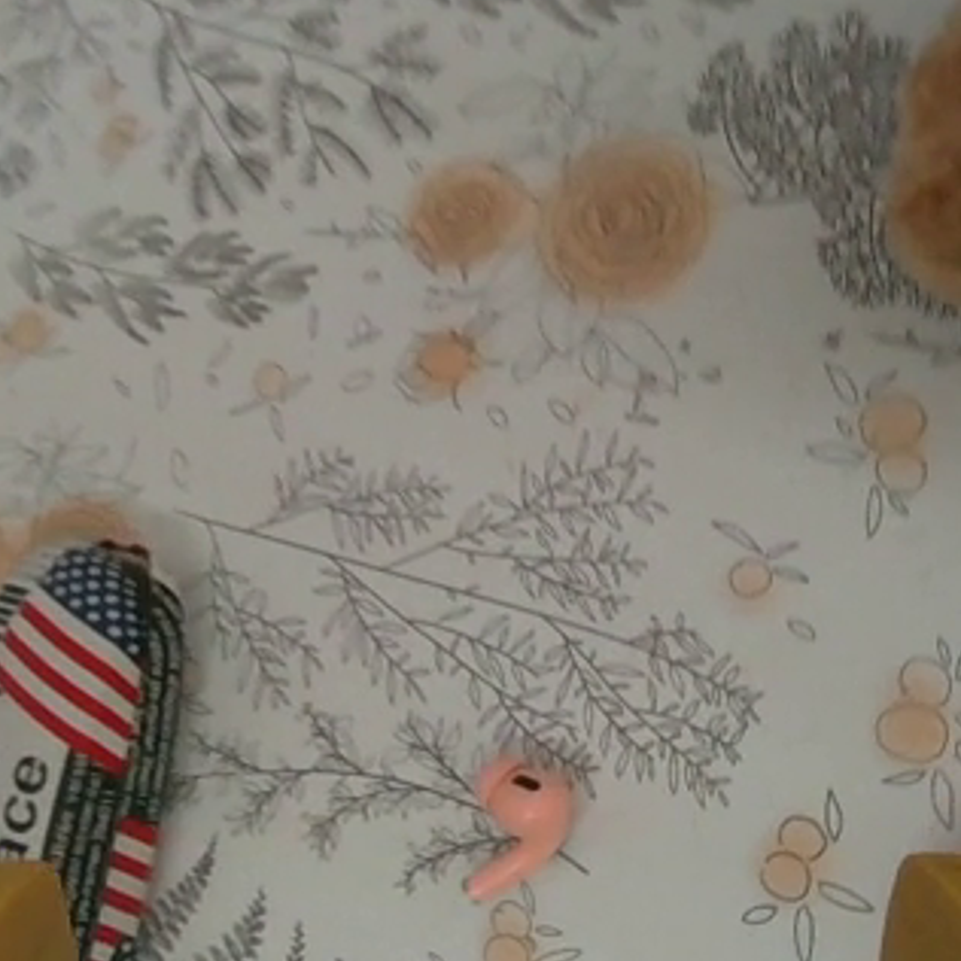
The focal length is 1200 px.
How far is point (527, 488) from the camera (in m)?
0.273
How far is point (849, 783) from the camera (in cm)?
23.1
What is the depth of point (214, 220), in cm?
32.9
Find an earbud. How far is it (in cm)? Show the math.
Pixel: (533, 804)
Edges: (516, 882), (530, 767)
Size in the image = √((530 − 516)² + (882 − 767)²) = 116 px
Actual size ≈ 2.5 cm
Depth = focal length × actual size ÷ size in the image = 1200 × 2.5 ÷ 116 = 25.9 cm
